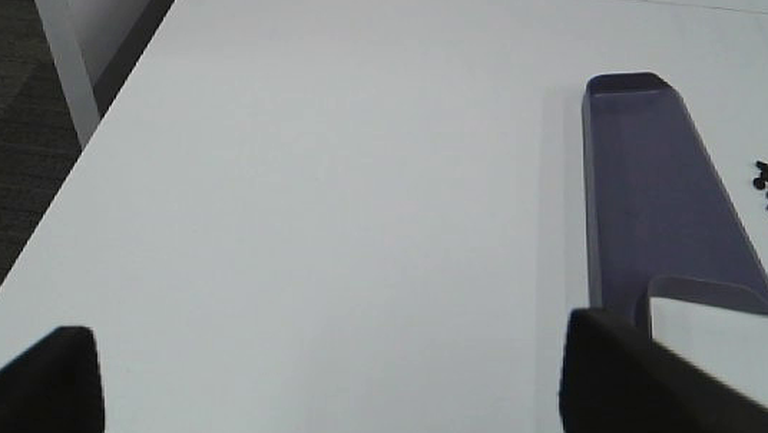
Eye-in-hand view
> What's the straight-line gap from fingertip to the dustpan at (662, 198)?
42.4 cm
